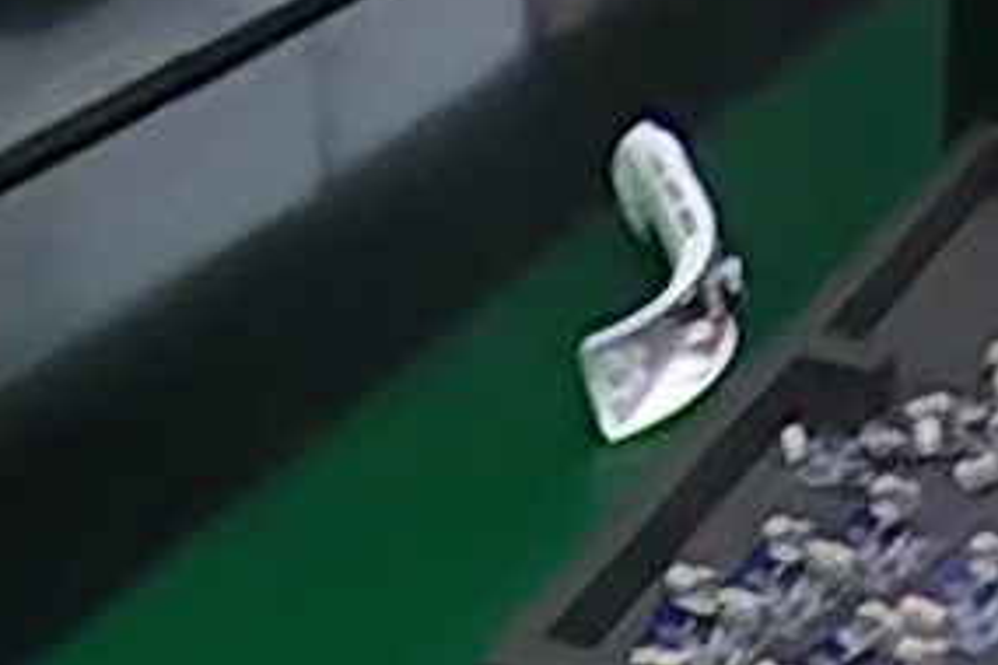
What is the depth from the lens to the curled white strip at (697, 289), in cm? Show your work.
Opposite edges: (671, 129), (618, 443)
Physical size across the view ~ 12.5 cm
Size in the image = sqrt((671 - 618)**2 + (443 - 129)**2) = 318 px
Focal length ~ 2380 px
Depth = focal length * physical size / size in the image = 2380 * 12.5 / 318 = 93.6 cm
